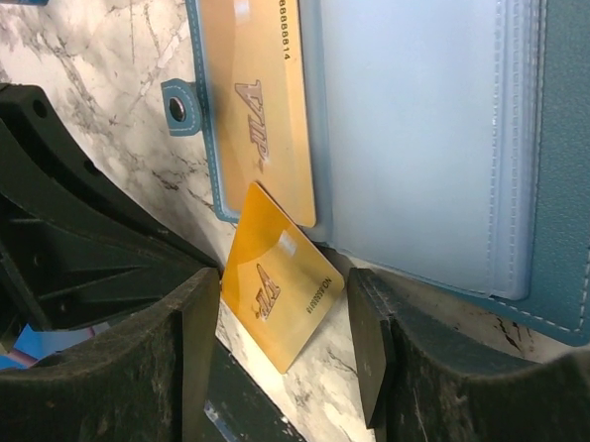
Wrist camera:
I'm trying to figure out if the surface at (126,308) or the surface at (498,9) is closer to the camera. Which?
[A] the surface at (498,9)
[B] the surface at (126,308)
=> A
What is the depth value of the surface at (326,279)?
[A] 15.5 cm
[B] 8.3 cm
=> A
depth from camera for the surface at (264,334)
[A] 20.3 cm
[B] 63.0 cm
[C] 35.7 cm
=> A
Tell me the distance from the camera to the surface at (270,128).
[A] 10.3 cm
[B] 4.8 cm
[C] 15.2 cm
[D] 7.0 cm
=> C
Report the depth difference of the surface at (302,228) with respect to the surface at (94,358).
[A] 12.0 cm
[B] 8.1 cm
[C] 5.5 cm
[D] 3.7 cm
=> B
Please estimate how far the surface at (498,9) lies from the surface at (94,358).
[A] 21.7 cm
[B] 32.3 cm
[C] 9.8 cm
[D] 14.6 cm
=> C
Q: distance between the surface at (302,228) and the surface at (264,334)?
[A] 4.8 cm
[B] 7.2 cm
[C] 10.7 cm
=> B
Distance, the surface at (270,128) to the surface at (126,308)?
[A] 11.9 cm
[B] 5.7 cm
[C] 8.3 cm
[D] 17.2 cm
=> A
